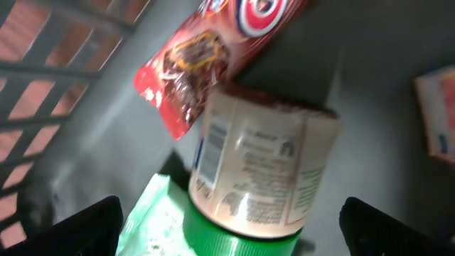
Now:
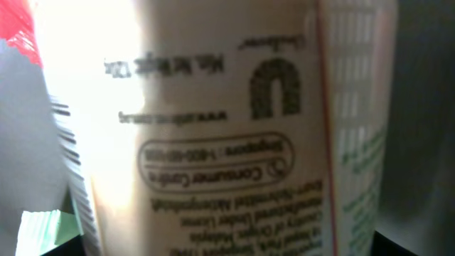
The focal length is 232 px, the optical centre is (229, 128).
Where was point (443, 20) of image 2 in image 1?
[379, 83]
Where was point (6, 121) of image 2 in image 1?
[126, 131]
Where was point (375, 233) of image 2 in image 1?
on the gripper
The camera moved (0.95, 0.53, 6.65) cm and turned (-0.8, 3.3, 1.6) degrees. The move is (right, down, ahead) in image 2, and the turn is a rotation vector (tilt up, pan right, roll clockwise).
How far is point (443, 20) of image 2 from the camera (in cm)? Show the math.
Match in image 1: (379, 83)
Lens distortion: small
With the camera's turn undone = (379, 83) rotated by (0.8, -3.3, -1.6) degrees = (360, 77)
Shift in x = 360 - 443 = -83 px
Pixels from centre = 360 - 229 = 131 px
Depth = (focal length * move right - pixels from centre * move ahead) / shift = (232 * 0.95 - 131 * 6.65) / (-83) = (220.4 - 871.15) / (-83) = -650.75 / (-83) = 7.8 cm
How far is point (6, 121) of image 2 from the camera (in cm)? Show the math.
Match in image 1: (126, 131)
Lens distortion: small
With the camera's turn undone = (126, 131) rotated by (0.8, -3.3, -1.6) degrees = (110, 131)
Shift in x = 110 - 6 = 104 px
Pixels from centre = 110 - 229 = -119 px
Depth = (focal length * move right - pixels from centre * move ahead) / shift = (232 * 0.95 - (-119) * 6.65) / 104 = (220.4 - (-791.35)) / 104 = 1011.75 / 104 = 9.7 cm
